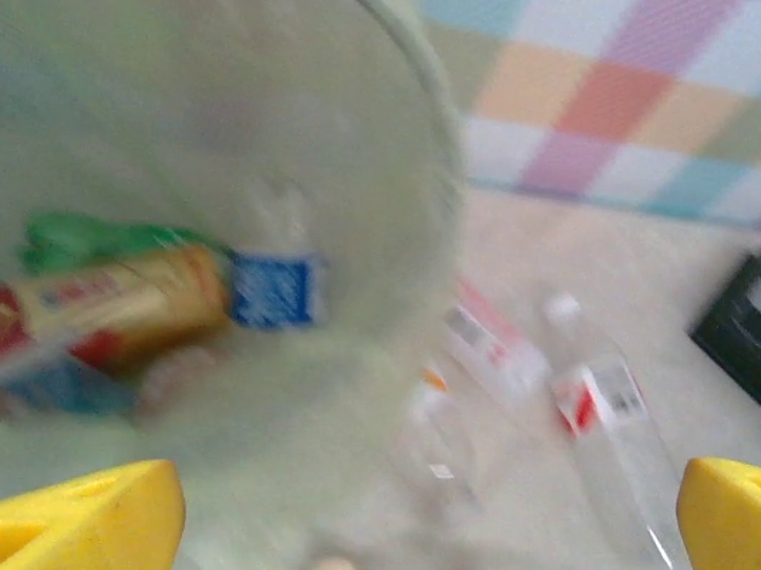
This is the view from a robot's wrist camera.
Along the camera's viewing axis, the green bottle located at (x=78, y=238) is 13.6 in out.
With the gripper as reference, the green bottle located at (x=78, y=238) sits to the left.
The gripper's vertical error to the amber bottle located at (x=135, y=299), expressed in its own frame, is 3.0 in down.
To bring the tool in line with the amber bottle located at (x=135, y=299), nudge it left.
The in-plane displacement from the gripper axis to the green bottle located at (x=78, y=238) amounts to 8.5 in to the left and 2.2 in down.
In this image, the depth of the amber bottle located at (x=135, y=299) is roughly 12.3 in.
